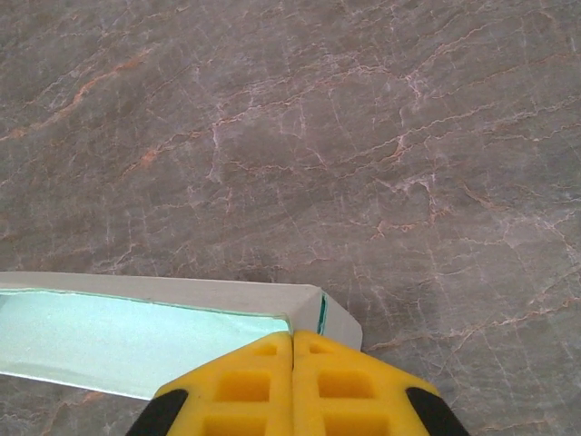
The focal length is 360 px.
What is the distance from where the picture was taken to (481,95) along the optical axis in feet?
0.721

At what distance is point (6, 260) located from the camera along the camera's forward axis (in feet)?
1.014

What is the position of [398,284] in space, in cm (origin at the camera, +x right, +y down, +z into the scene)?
(6.2, 4.1, 20.9)

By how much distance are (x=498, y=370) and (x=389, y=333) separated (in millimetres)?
57

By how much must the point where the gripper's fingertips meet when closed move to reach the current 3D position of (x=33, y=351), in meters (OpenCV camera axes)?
(-0.108, 0.021, 0.051)

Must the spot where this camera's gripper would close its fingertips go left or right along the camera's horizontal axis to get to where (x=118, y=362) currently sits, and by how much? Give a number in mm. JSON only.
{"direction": "left", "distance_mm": 67}

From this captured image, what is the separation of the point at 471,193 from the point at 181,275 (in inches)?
7.83

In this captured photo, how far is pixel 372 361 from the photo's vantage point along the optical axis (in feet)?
0.240

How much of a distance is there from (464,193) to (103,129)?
29.3 centimetres

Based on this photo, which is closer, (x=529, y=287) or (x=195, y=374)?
(x=195, y=374)

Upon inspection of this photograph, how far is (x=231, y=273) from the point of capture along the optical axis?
0.796 feet

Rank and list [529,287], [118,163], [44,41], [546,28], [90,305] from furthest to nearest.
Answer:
1. [44,41]
2. [118,163]
3. [546,28]
4. [529,287]
5. [90,305]

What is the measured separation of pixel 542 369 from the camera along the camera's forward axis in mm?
179

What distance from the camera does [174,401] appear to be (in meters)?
0.061

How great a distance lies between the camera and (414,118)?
0.229 meters

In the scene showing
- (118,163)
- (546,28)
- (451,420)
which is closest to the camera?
(451,420)

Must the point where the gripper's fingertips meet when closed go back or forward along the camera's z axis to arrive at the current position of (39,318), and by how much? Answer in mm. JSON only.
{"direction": "forward", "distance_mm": 50}

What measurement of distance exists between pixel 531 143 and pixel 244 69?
206 millimetres

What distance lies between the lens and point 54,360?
0.142 meters

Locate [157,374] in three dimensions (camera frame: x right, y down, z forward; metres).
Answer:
(-0.050, 0.058, 0.128)

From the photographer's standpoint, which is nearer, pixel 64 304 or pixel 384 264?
pixel 64 304

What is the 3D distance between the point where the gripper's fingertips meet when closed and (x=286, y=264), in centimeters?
13.9

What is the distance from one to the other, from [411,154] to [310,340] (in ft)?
0.561

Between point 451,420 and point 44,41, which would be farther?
point 44,41

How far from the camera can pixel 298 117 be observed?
0.255m

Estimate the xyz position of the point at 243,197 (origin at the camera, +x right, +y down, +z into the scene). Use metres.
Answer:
(-0.036, -0.012, 0.253)

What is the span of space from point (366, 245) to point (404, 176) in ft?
0.163
